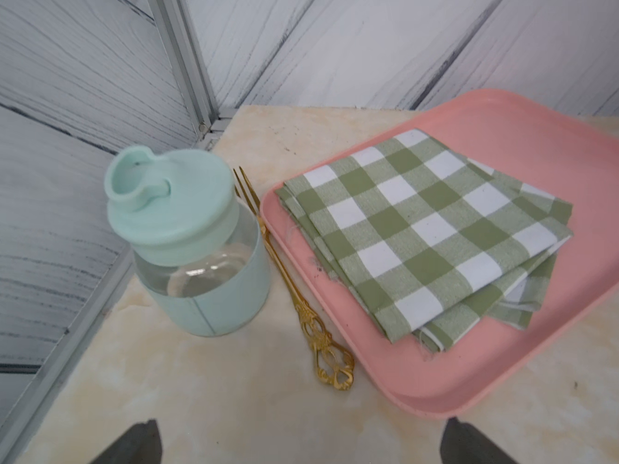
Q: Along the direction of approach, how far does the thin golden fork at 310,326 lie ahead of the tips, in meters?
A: 0.104 m more.
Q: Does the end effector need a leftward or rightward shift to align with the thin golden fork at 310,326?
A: Going by the photo, right.
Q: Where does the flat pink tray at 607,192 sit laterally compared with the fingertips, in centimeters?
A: My estimate is 25.5 cm right.
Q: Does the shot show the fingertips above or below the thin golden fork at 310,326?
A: The fingertips appear below the thin golden fork at 310,326 in the shot.
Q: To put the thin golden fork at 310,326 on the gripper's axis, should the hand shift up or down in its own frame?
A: The gripper should go down.
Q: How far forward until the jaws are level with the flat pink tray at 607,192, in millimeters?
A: It's 185 mm.
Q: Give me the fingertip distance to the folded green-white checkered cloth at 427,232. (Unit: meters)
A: Approximately 0.183 m.
